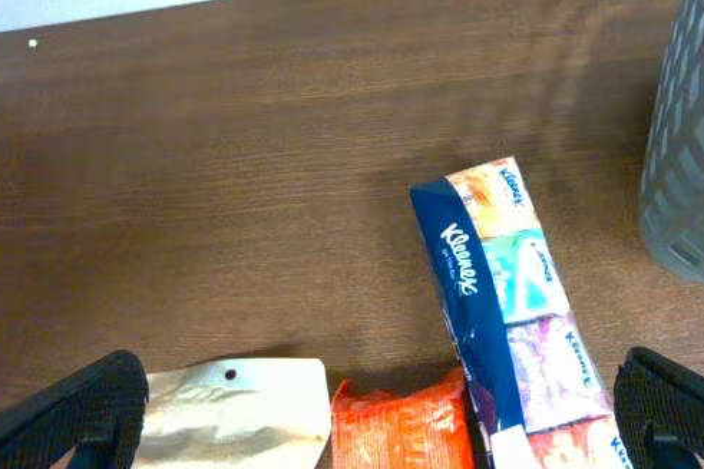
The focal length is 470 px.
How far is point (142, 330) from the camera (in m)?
0.35
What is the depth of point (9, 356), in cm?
35.5
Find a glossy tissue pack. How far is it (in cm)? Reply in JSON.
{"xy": [538, 392], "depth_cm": 24.3}
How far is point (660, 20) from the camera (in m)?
0.40
